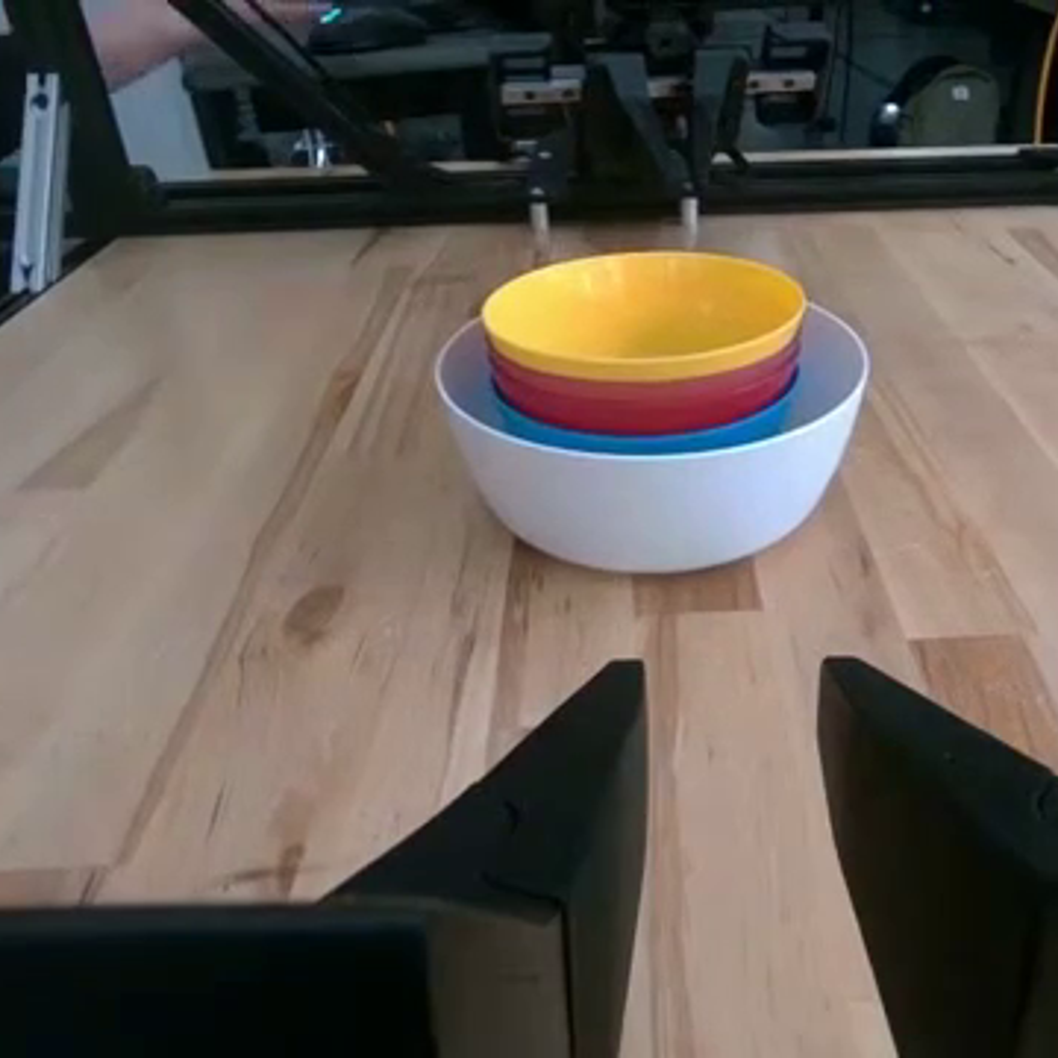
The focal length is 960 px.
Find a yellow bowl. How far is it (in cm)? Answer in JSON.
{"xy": [621, 318], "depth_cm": 39.7}
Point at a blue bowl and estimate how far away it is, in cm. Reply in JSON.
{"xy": [759, 427], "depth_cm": 33.0}
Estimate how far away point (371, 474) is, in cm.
40.5
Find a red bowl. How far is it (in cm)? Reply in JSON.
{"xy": [642, 409], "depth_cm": 31.3}
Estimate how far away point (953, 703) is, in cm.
28.8
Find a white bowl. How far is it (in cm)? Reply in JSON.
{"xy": [621, 512], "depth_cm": 31.0}
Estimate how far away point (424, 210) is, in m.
0.696
